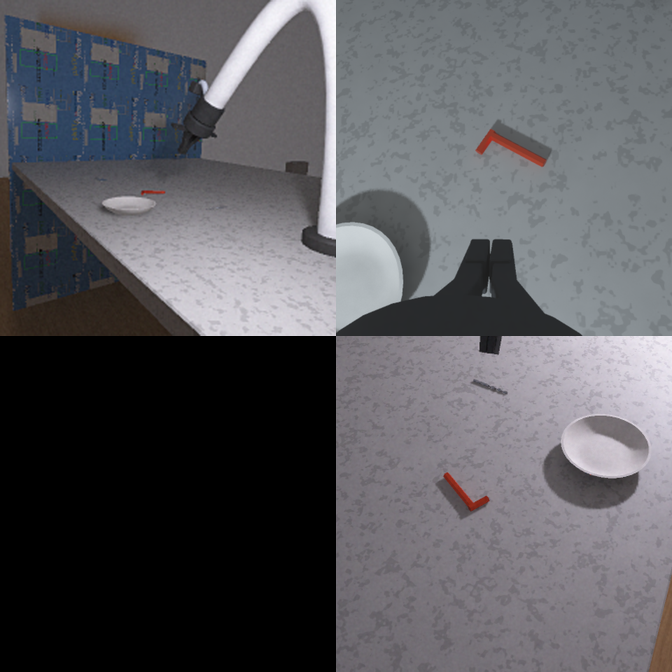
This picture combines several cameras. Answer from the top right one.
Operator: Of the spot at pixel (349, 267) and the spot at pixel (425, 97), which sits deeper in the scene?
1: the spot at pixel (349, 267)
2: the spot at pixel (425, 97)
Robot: 2
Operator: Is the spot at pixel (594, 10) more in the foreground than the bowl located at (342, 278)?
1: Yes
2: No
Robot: 2
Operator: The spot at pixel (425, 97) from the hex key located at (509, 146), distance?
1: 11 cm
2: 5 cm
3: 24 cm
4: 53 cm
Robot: 1
